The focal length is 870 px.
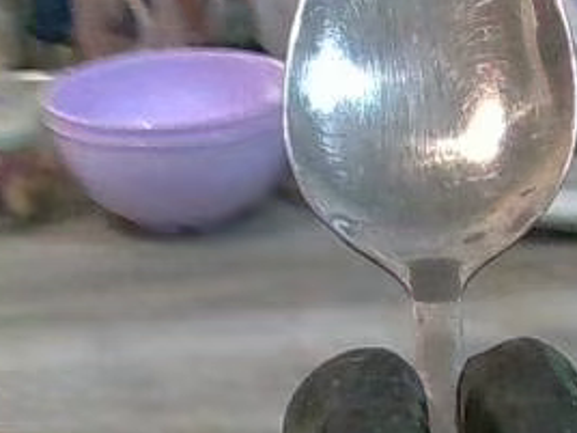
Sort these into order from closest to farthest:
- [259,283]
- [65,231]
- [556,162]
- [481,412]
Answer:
[481,412] < [556,162] < [259,283] < [65,231]

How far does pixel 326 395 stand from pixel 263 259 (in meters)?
0.372

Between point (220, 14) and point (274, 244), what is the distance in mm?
249

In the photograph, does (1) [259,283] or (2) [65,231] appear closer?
(1) [259,283]

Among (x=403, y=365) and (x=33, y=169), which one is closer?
(x=403, y=365)

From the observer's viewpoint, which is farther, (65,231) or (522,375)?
(65,231)

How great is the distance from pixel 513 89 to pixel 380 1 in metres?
0.023

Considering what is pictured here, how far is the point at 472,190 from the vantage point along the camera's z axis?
12.2 centimetres

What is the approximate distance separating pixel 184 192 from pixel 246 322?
3.84 inches

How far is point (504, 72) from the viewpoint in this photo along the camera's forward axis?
126mm

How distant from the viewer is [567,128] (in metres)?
0.122

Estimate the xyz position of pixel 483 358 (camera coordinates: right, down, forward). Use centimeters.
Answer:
(2.2, 1.6, 9.4)

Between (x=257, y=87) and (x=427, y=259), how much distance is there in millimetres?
431

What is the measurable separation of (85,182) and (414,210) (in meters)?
0.378

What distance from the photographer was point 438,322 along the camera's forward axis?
4.45 inches

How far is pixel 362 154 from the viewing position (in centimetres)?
12.5

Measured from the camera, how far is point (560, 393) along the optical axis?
78mm

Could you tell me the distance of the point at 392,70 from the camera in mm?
127

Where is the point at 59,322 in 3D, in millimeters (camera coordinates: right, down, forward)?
(-104, 48, 403)

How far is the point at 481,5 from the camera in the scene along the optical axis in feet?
0.422

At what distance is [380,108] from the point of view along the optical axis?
0.415ft

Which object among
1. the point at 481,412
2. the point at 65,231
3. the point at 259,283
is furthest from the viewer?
the point at 65,231

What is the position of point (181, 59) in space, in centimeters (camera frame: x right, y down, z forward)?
(-6.4, -9.5, 55.9)
